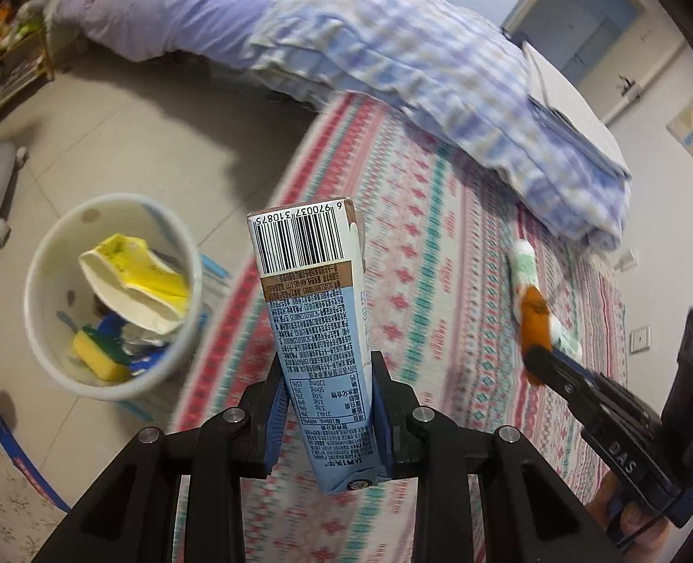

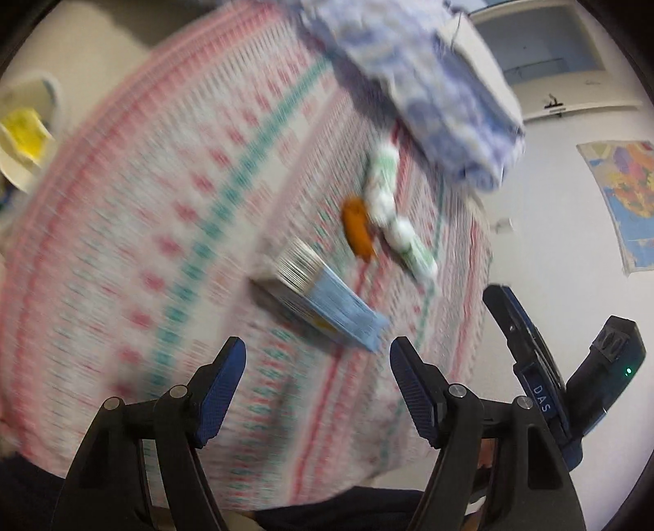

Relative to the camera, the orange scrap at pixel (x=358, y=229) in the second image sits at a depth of 250 mm.
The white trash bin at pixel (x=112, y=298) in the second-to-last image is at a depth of 214 mm.
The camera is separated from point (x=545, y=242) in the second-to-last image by 390 mm.
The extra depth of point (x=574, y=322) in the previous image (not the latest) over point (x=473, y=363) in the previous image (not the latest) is 99 mm.
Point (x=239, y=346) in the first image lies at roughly 189 mm from the camera.
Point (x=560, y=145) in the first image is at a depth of 289 mm.
